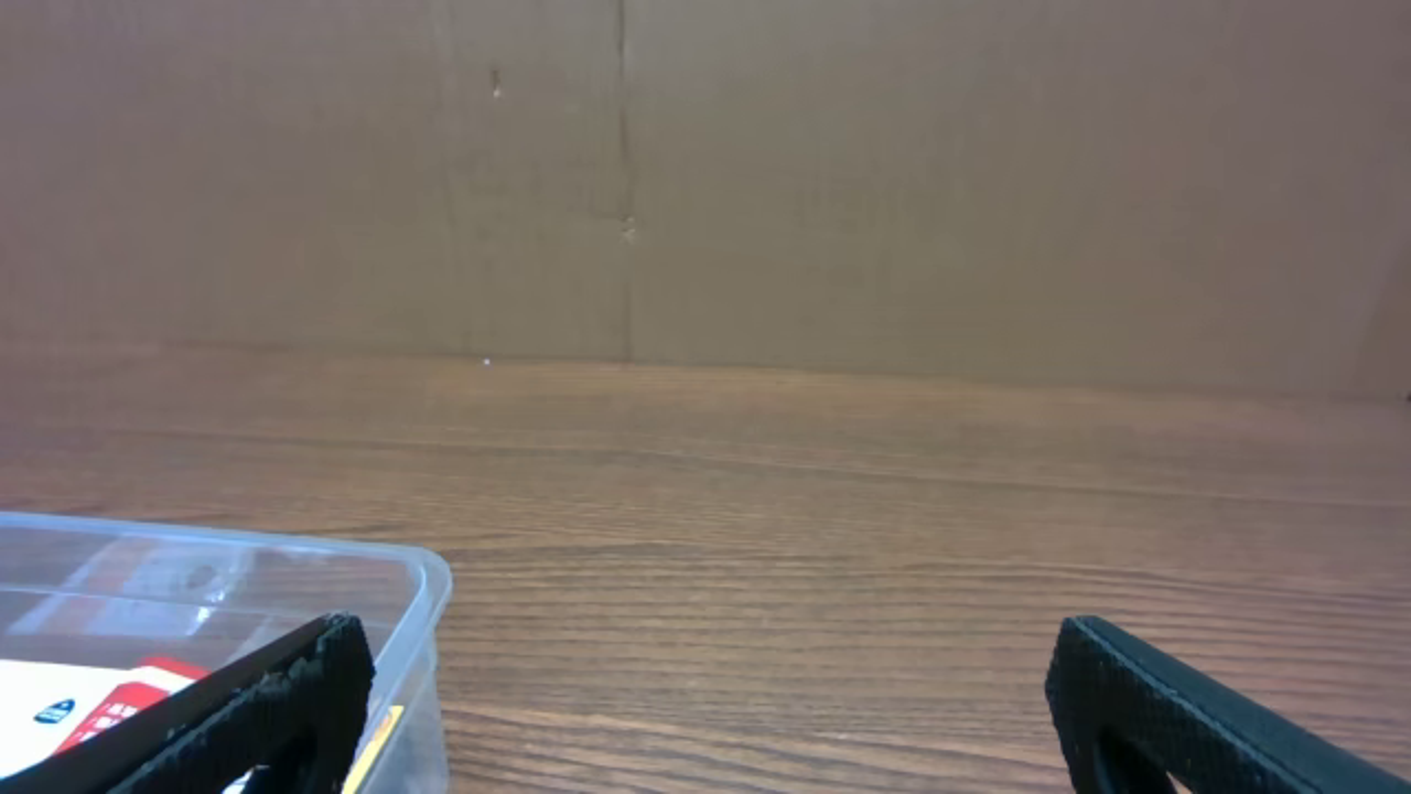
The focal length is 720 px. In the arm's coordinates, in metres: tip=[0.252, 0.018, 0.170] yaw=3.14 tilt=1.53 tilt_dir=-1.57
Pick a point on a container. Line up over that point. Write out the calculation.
Container: pixel (128, 594)
Where the gripper would land: below the image
Error right in the image ≈ -0.217 m
Error up in the image ≈ 0.138 m
Image right, in the arm's axes = (cos(yaw), sin(yaw)) = (cos(3.14), sin(3.14)) = (-1.000, 0.002)
Image up, in the arm's axes = (-sin(yaw), cos(yaw)) = (-0.002, -1.000)
Move = error right × image right + error up × image up = -0.217 × (-1.000, 0.002) + 0.138 × (-0.002, -1.000) = (0.217, -0.138) m
Target = tip + move = (0.252, 0.018) + (0.217, -0.138) = (0.469, -0.120) m
Distance to move = √(0.217² + (-0.138)²) = 0.257 m
Lined up before moving (within 0.02 m)? 0.257 ≥ 0.02, so no
